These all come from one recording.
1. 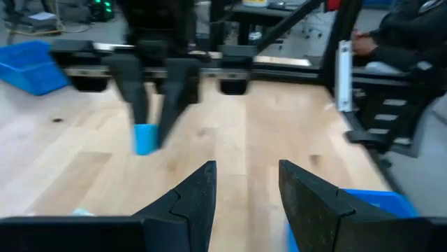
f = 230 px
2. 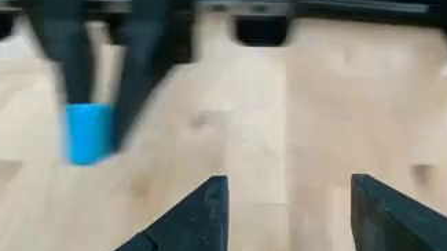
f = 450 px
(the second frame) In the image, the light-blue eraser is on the left.
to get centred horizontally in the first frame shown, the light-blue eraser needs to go right.
